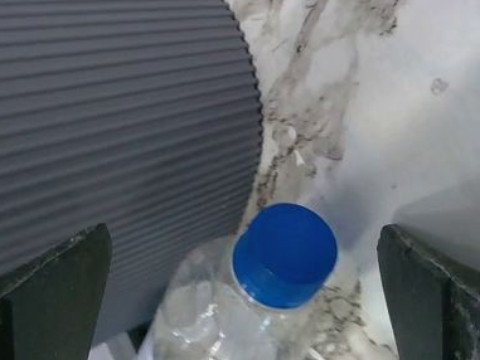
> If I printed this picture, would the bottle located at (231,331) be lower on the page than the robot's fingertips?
yes
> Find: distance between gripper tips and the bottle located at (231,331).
0.057 metres
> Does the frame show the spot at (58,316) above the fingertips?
no
